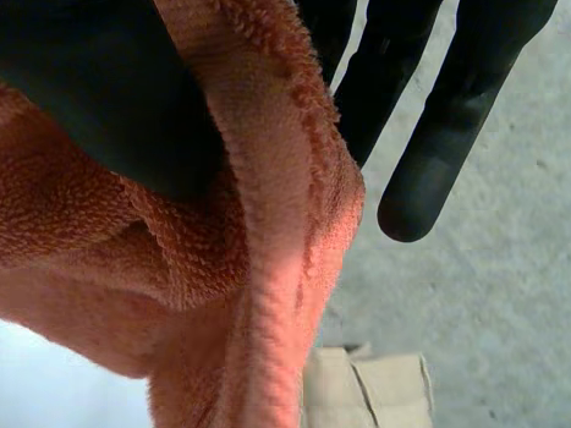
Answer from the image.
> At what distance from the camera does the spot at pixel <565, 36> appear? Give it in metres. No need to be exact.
0.60 metres.
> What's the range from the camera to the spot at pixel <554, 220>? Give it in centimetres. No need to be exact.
62 centimetres.
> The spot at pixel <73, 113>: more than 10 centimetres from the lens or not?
Nope.
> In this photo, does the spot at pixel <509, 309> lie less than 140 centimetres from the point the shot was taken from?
Yep.
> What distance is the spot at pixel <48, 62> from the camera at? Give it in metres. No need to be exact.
0.06 metres.
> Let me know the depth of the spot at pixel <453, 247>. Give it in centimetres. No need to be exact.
65 centimetres.
